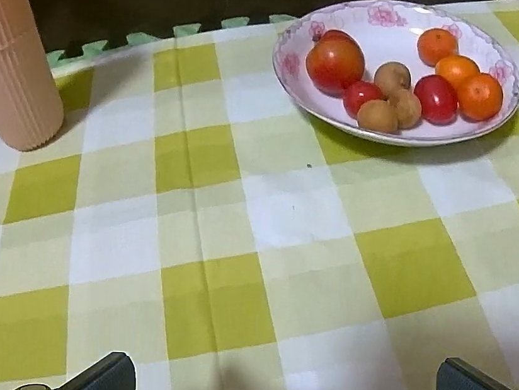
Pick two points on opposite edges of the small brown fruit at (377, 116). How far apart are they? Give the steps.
True size ≈ 2.5 cm
Opposite edges: (357, 116), (397, 116)
Size in pixels = 397 - 357 = 40 px
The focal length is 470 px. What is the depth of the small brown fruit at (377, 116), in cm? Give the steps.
Depth = focal length * true size / size in pixels = 470 * 2.5 / 40 = 29.4 cm
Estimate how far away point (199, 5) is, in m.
0.39
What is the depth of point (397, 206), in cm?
28.2
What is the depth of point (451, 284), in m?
0.25
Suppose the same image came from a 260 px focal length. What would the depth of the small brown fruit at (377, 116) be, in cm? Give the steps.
Depth = focal length * true size / size in pixels = 260 * 2.5 / 40 = 16.2 cm
